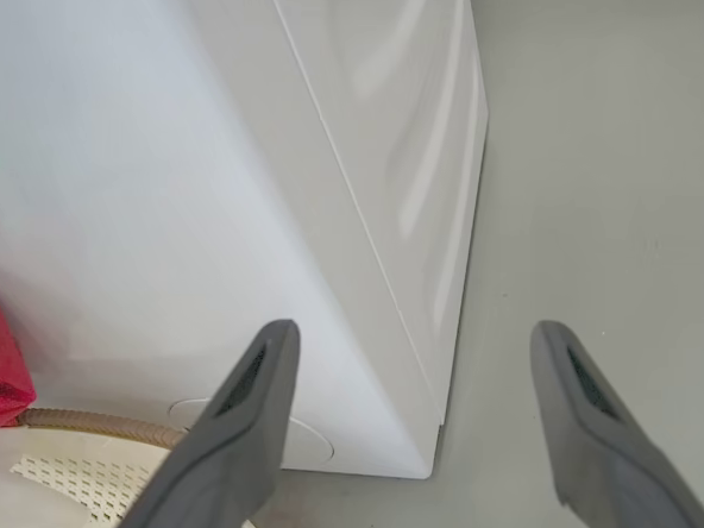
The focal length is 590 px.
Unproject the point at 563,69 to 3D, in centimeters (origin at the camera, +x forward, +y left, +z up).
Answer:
(69.5, -26.2, 24.0)

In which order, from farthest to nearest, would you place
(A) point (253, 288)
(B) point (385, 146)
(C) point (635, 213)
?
1. (C) point (635, 213)
2. (B) point (385, 146)
3. (A) point (253, 288)

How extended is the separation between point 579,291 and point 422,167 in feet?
0.645

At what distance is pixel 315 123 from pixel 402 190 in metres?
0.115

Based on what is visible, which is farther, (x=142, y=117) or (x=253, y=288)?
(x=253, y=288)

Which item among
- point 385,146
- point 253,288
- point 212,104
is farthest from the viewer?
point 385,146

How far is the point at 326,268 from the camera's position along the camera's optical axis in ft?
0.796

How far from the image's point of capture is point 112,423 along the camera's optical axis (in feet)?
1.202

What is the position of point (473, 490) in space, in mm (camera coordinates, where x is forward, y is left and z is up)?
(401, -85, -157)

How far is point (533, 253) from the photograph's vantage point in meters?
0.523

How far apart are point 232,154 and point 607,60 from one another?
638mm

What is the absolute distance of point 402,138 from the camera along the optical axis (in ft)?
1.115

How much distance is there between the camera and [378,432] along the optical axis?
0.340 meters

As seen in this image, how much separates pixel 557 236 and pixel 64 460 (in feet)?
1.414

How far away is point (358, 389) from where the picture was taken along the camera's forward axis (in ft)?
0.998

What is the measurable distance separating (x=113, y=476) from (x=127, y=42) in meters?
0.331

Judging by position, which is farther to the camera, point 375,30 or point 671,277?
point 671,277

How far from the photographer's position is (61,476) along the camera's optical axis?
16.99 inches

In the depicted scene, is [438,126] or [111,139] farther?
[438,126]

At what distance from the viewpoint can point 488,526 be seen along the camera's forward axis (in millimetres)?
384

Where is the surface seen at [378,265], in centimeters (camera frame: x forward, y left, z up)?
(30.0, -1.5, -0.2)

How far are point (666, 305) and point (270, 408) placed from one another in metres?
0.443

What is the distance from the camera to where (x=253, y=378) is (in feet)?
0.301
